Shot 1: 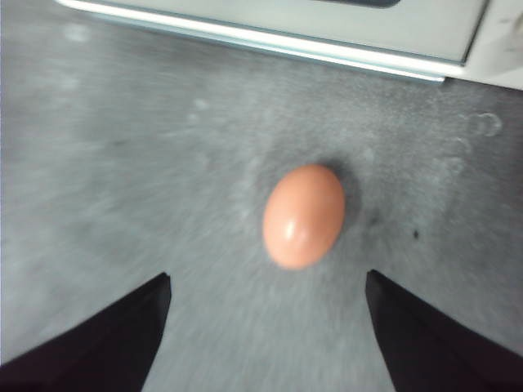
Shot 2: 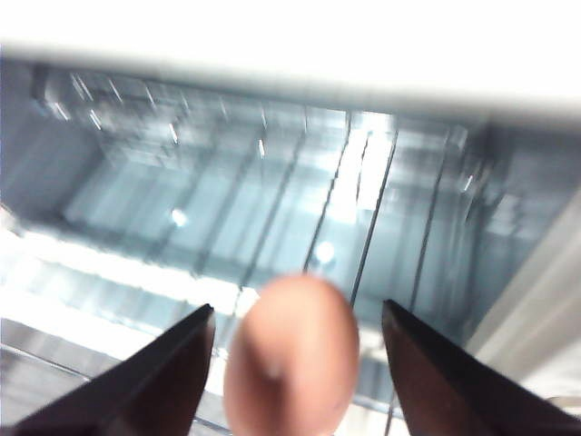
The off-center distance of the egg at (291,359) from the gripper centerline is 3 mm left.
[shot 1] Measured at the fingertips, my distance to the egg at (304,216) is 74 mm.
